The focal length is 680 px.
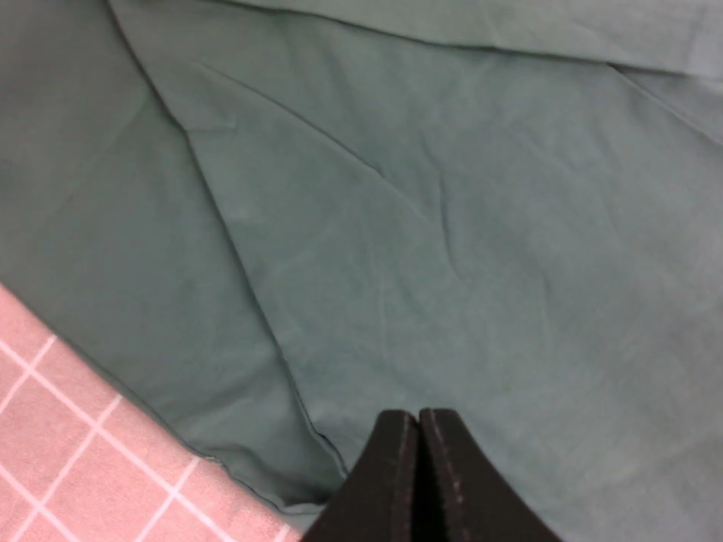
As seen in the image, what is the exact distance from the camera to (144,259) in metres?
0.339

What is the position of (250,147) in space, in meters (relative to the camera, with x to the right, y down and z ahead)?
(-0.054, -0.061, 0.340)

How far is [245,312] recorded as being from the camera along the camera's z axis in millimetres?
310

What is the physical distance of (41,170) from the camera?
38.0 centimetres

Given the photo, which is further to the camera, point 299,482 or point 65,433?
point 65,433

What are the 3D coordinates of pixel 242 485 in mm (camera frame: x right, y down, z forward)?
(-48, 88, 281)

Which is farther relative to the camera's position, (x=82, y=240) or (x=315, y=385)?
(x=82, y=240)

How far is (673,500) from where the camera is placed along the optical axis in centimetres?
22.9

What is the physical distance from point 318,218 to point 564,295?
4.49 inches

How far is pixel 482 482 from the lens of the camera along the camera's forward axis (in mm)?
87

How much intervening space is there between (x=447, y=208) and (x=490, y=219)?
19 millimetres

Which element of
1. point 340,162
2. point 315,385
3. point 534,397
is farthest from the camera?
point 340,162

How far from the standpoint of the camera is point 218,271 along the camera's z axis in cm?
32.3

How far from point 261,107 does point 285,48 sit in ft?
0.114

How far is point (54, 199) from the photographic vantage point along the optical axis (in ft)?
1.207

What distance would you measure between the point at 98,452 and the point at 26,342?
73 millimetres

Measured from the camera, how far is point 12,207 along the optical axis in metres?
0.374

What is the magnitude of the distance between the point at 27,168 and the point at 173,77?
3.74 inches

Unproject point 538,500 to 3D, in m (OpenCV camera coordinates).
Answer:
(0.063, 0.082, 0.241)

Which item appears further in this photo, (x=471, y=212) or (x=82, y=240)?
(x=82, y=240)

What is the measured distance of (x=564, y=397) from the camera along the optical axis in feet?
0.821

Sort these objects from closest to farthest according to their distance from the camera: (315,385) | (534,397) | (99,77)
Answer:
(534,397)
(315,385)
(99,77)

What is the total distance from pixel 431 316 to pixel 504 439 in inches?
2.21
